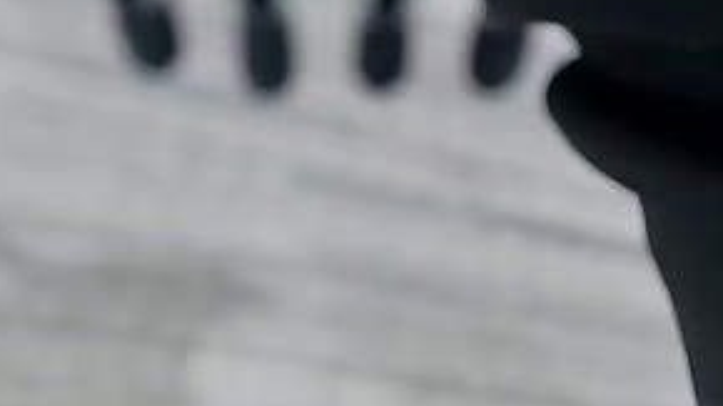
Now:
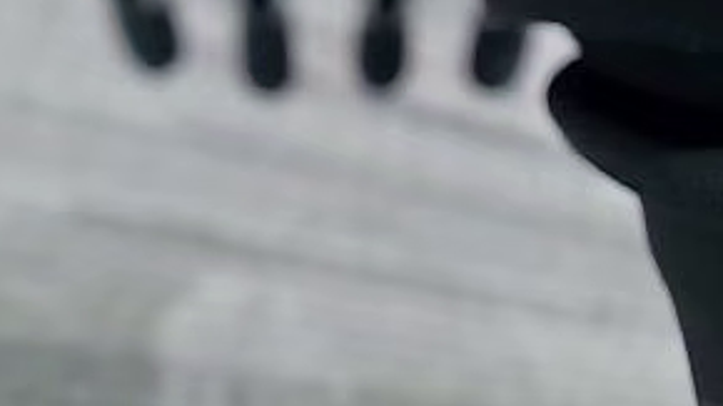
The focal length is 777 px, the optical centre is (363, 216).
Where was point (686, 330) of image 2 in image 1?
on the gripper
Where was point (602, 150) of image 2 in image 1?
on the gripper
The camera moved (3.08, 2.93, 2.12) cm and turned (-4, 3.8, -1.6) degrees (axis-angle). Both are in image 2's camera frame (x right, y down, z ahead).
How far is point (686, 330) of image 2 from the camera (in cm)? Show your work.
Match in image 1: it moves with the camera, so can't triangulate
Estimated depth ≈ 9.4 cm
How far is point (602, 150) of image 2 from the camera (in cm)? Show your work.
Match in image 1: it moves with the camera, so can't triangulate
Estimated depth ≈ 8.1 cm
